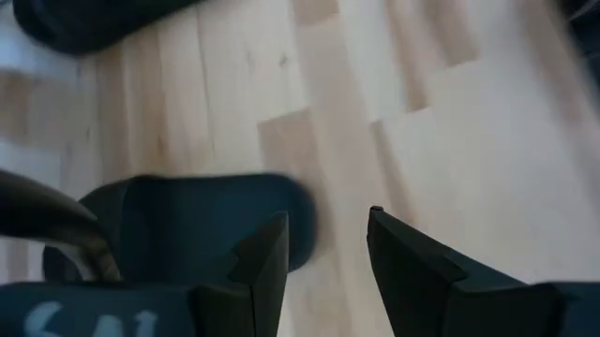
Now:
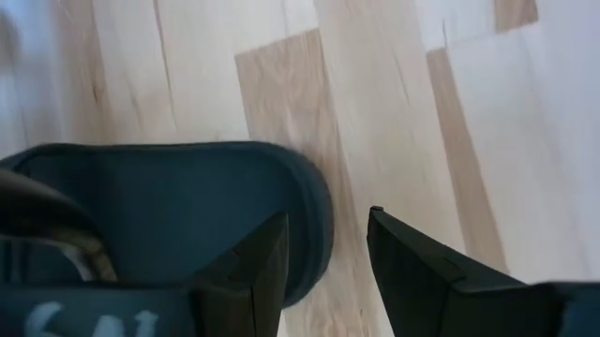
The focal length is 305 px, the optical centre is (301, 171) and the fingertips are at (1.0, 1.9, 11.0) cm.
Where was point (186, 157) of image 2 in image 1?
[224, 183]
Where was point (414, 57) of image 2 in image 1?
[365, 125]
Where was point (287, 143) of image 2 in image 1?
[290, 176]
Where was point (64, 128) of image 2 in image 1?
[134, 167]
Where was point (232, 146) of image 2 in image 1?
[254, 177]
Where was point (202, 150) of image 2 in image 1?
[234, 179]
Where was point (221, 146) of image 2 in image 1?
[247, 177]
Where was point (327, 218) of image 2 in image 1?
[315, 226]
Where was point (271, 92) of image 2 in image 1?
[279, 145]
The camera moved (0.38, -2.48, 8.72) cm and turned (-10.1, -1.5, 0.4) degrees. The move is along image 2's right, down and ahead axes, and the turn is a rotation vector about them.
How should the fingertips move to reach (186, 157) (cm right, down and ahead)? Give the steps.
Same point in image 1: (224, 183)
Lens distortion: small
Corrected for the turn = (224, 183) rotated by (10.1, 1.5, -0.4) degrees = (232, 130)
Shift in x = 232 - 186 = 46 px
Pixels from centre = 232 - 301 = -69 px
Depth = (focal length × move right - pixels from centre × move ahead) / shift = (305 × 0.38 - (-69) × 8.72) / 46 = (115.9 - (-601.68)) / 46 = 717.58 / 46 = 15.6 cm
Right of the camera = (x - centre x) × depth / focal length = (186 - 301) × 15.6 / 305 = -5.9 cm
Down from the camera = (y - centre y) × depth / focal length = (157 - 171) × 15.6 / 305 = -0.7 cm
From the fingertips = (right, down, depth) - fingertips = (-5.9, -0.7, 15.6) - (1.0, 1.9, 11.0) = (-6.9, -2.6, 4.6) cm
Between the fingers? no
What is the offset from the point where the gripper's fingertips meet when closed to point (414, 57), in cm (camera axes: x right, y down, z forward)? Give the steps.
Same point in image 1: (365, 125)
Lens distortion: small
Corrected for the turn = (365, 125) rotated by (10.1, 1.5, -0.4) degrees = (376, 67)
Shift in x = 376 - 414 = -38 px
Pixels from centre = 376 - 301 = 75 px
Depth = (focal length × move right - pixels from centre × move ahead) / shift = (305 × 0.38 - 75 × 8.72) / (-38) = (115.9 - 654) / (-38) = -538.1 / (-38) = 14.2 cm
Right of the camera = (x - centre x) × depth / focal length = (414 - 301) × 14.2 / 305 = 5.3 cm
Down from the camera = (y - centre y) × depth / focal length = (57 - 171) × 14.2 / 305 = -5.3 cm
From the fingertips = (right, down, depth) - fingertips = (5.3, -5.3, 14.2) - (1.0, 1.9, 11.0) = (4.3, -7.2, 3.2) cm
Between the fingers? no
